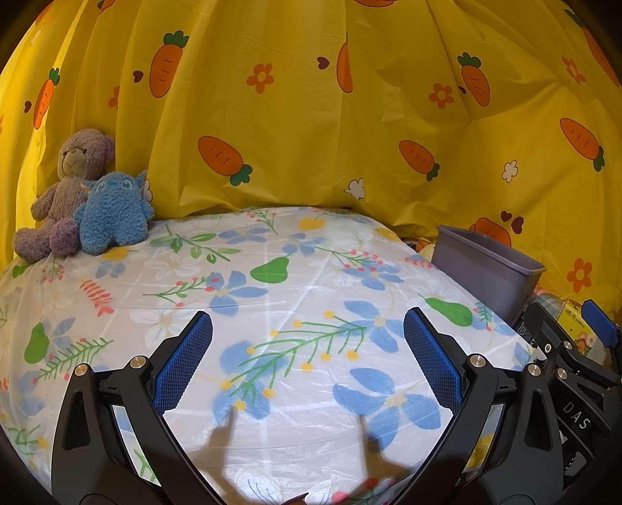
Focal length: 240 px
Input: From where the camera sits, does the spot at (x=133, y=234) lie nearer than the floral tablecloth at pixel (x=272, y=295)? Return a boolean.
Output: False
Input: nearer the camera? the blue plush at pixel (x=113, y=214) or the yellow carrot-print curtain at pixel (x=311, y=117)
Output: The blue plush
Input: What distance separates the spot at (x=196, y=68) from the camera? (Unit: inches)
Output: 13.7 in
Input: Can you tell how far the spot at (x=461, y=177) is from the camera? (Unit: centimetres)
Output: 62.9 cm
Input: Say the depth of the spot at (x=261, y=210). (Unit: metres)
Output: 0.580 m
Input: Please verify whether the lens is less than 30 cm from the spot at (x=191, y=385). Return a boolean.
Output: True
